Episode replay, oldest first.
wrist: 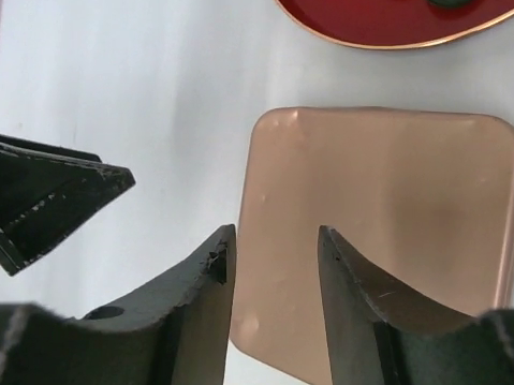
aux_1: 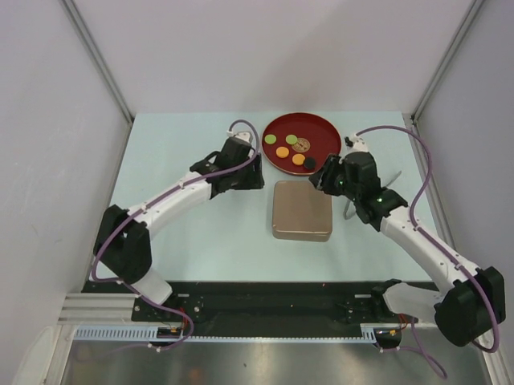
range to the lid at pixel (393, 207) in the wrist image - 9.8 in
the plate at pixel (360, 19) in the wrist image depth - 13.3 in
